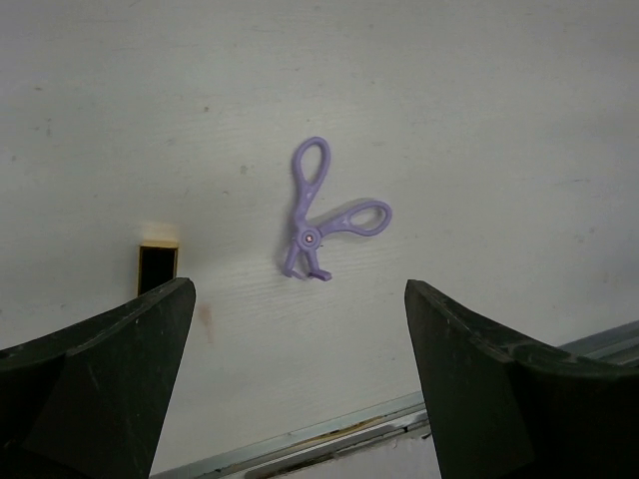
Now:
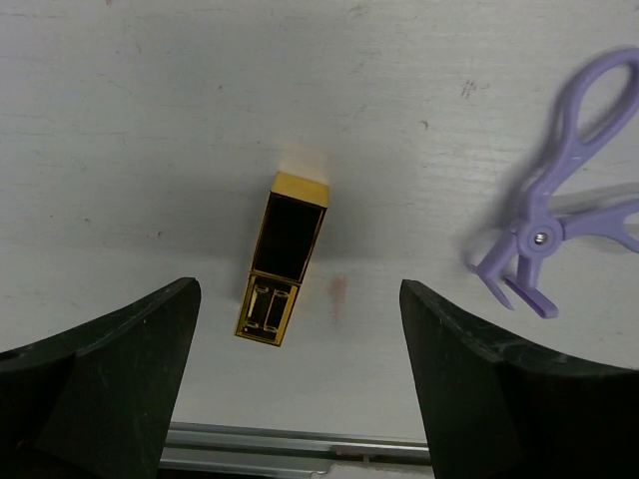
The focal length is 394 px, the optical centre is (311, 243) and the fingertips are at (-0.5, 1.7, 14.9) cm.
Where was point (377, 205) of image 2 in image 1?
[213, 247]
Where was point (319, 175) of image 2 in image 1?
[170, 236]
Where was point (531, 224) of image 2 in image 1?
[301, 232]
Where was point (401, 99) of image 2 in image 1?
[208, 182]
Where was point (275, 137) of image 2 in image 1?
[136, 218]
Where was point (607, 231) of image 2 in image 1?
[343, 227]
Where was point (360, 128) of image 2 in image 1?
[189, 202]
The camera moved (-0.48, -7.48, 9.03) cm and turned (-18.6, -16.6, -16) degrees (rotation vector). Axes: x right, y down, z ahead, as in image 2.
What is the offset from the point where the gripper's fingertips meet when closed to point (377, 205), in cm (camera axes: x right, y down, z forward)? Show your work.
Same point in image 1: (213, 247)
Lens distortion: small
Corrected for the turn = (213, 247) rotated by (18.6, 16.6, 16) degrees = (348, 105)
Disparity in y = 105 - 205 = -100 px
Pixels from centre = 105 - 243 = -138 px
Depth = (focal length * move down - pixels from centre * move ahead) / disparity = (394 * (-7.48) - (-138) * 9.03) / (-100) = (-2947.12 - (-1246.14)) / (-100) = -1700.98 / (-100) = 17.0 cm
Right of the camera = (x - centre x) * depth / focal length = (377 - 311) * 17.0 / 394 = 2.8 cm
Down from the camera = (y - centre y) * depth / focal length = (205 - 243) * 17.0 / 394 = -1.6 cm
From the fingertips = (right, down, depth) - fingertips = (2.8, -1.6, 17.0) - (-0.5, 1.7, 14.9) = (3.3, -3.3, 2.1) cm
Is that point where the fingertips would close? no
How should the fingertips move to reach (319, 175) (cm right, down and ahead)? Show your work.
Same point in image 1: (170, 236)
Lens distortion: small
Corrected for the turn = (170, 236) rotated by (18.6, 16.6, 16) degrees = (309, 83)
Disparity in y = 83 - 175 = -92 px
Pixels from centre = 83 - 243 = -160 px
Depth = (focal length * move down - pixels from centre * move ahead) / disparity = (394 * (-7.48) - (-160) * 9.03) / (-92) = (-2947.12 - (-1444.8)) / (-92) = -1502.32 / (-92) = 16.3 cm
Right of the camera = (x - centre x) * depth / focal length = (319 - 311) * 16.3 / 394 = 0.3 cm
Down from the camera = (y - centre y) * depth / focal length = (175 - 243) * 16.3 / 394 = -2.8 cm
From the fingertips = (right, down, depth) - fingertips = (0.3, -2.8, 16.3) - (-0.5, 1.7, 14.9) = (0.8, -4.5, 1.4) cm
Is that point where the fingertips would close? no
